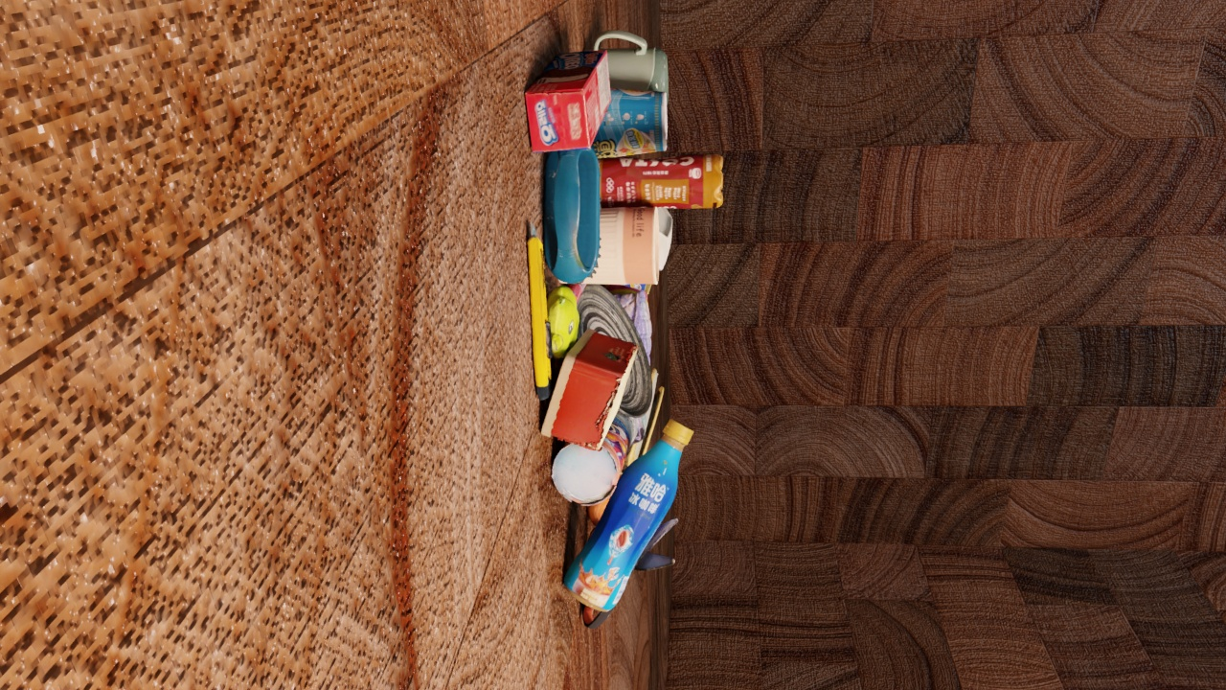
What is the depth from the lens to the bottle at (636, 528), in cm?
96.2
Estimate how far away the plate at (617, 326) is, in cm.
107.2
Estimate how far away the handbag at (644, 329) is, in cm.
121.9
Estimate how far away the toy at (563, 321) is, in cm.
87.1
